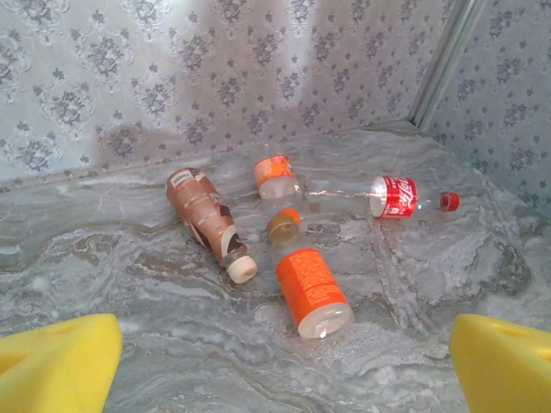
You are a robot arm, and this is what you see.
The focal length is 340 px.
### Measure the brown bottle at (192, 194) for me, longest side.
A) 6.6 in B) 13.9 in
A)

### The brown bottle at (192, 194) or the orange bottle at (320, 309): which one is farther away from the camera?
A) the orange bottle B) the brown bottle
B)

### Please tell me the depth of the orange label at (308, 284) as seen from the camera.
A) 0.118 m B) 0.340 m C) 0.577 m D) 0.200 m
B)

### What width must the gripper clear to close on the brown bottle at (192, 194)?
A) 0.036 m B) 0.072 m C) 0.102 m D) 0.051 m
D)

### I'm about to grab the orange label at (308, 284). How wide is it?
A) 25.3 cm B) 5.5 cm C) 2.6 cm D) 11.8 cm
B)

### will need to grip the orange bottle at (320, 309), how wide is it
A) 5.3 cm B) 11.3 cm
A)

